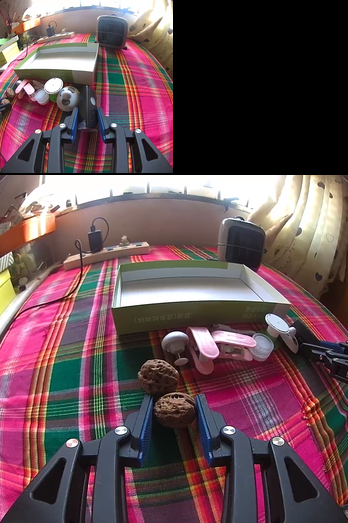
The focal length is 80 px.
**Question:** Can you measure the surface at (53, 100) to the small heater located at (112, 32)? Measure in millimeters. Tell me briefly.
**Answer:** Just about 276mm.

**Question:** Is the camera more than 60mm away from the white panda-faced dome located at (68, 99)? True or false?
**Answer:** true

**Question:** Roughly how far is the white round lid located at (53, 85) from the white panda-faced dome located at (68, 99) in the actual scene? Measure in millimeters. Answer in a sentence.
**Answer:** They're about 33mm apart.

**Question:** Pick the nearer of the white round lid located at (53, 85) and the small heater located at (112, 32). Tell me briefly.
**Answer:** Should be the white round lid.

